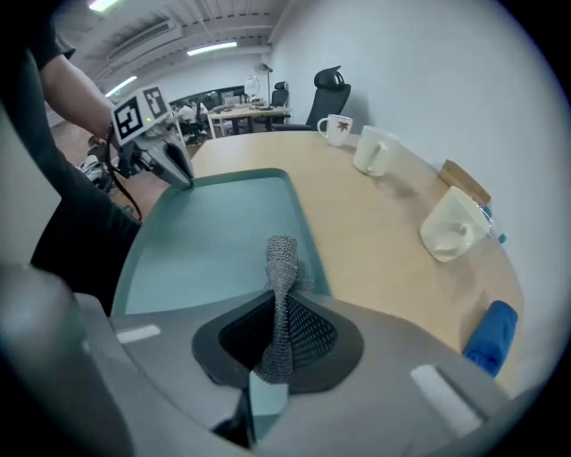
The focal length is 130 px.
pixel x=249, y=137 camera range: 16.8 inches
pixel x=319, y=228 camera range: 7.0 inches
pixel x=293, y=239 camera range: 4.9 inches
